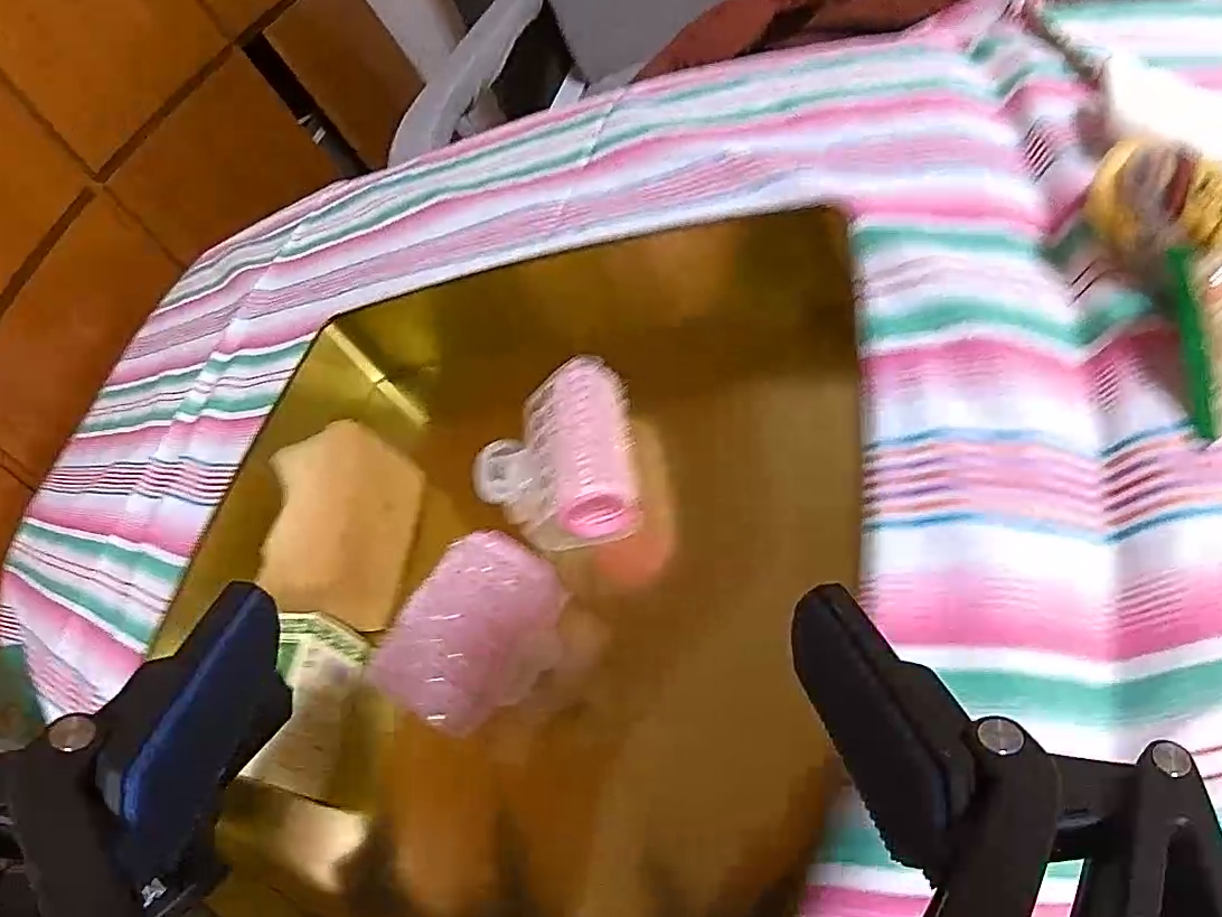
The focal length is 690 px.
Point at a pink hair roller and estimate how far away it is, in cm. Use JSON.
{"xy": [471, 644], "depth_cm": 20.1}
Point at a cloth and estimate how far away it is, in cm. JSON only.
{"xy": [1099, 578], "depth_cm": 14.5}
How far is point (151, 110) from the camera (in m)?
0.86
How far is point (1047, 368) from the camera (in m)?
0.19
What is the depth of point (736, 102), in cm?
38.1
